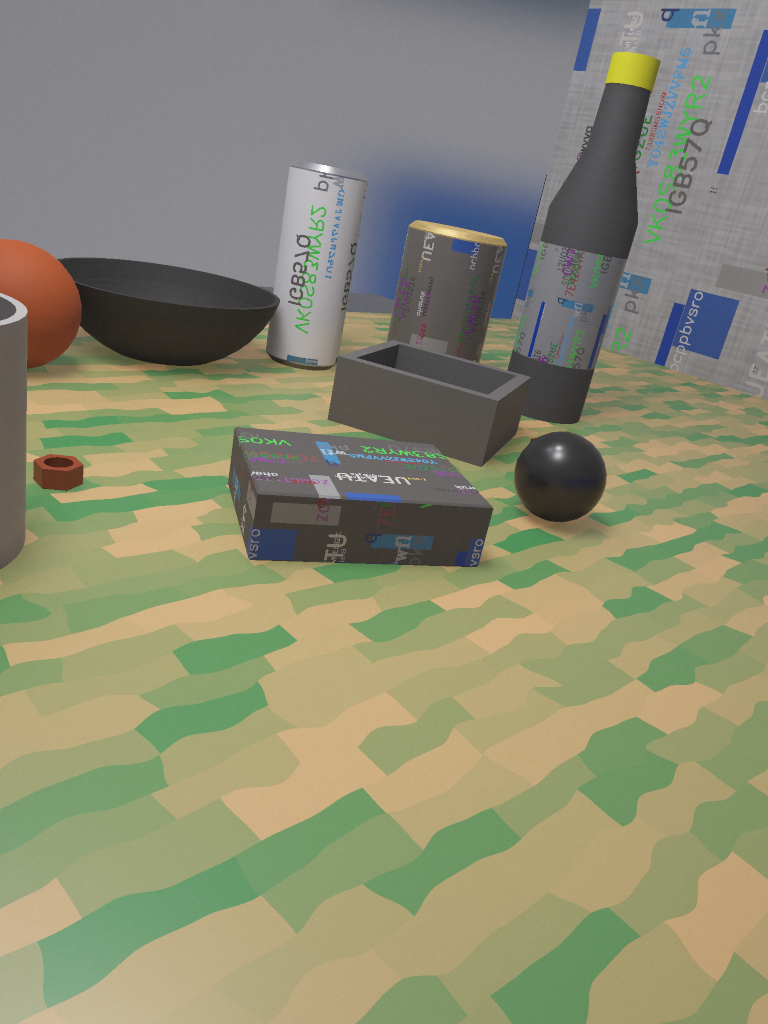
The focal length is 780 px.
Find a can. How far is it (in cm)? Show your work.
Pixel: (315, 264)
Edges: (296, 367), (329, 166)
Size in pixels = sqrt((329 - 296)^2 + (367 - 166)^2) = 204 px
True size: about 13.2 cm
Depth = focal length * true size / size in pixels = 780 * 13.2 / 204 = 50.5 cm
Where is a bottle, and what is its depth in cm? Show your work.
Pixel: (584, 251)
Edges: (545, 224), (630, 248)
Size in pixels = sqrt((630 - 545)^2 + (248 - 224)^2) = 88 px
True size: about 5.8 cm
Depth = focal length * true size / size in pixels = 780 * 5.8 / 88 = 51.4 cm
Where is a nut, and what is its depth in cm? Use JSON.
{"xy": [58, 472], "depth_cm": 30.1}
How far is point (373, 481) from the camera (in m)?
0.300
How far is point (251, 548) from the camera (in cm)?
27.9
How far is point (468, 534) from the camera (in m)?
0.303
